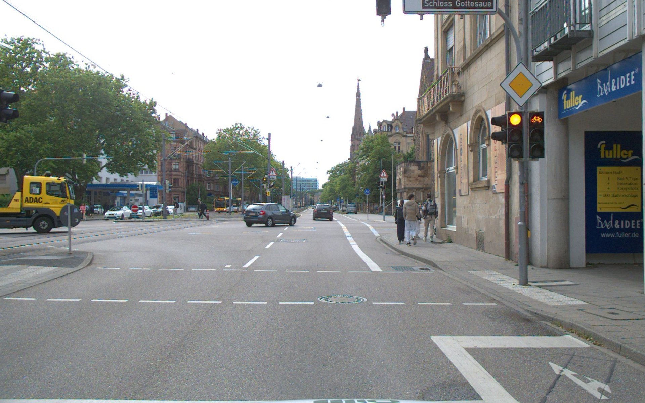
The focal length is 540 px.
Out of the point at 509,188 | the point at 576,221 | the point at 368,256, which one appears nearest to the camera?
the point at 576,221

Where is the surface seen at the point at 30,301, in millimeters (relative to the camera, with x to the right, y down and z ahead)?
(-4304, 1416, 7845)

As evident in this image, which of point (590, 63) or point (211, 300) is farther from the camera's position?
point (590, 63)

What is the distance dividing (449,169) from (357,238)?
5.56 metres

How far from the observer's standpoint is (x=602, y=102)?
33.9 feet

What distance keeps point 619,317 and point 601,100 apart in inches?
201

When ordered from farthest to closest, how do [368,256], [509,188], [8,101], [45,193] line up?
[45,193] > [368,256] > [509,188] > [8,101]

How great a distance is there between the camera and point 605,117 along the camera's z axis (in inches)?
485

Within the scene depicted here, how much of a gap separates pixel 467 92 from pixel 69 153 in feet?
218

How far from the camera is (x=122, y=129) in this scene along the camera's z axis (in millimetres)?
74235

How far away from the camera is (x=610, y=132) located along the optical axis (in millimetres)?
12366

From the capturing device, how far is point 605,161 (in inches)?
487

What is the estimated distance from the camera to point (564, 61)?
1124 centimetres

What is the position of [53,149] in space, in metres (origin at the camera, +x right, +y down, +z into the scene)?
(-34.83, -5.89, 68.92)

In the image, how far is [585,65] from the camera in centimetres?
1044

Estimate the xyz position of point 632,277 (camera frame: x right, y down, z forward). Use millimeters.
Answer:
(5791, 1439, 10301)

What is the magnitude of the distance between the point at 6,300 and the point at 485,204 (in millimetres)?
12132

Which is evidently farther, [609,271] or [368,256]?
[368,256]

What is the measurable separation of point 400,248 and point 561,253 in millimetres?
7499

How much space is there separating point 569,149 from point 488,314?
20.5ft

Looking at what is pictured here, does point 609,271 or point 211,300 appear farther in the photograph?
point 609,271

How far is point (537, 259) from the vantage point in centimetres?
1251

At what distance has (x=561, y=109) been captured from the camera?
12030 mm
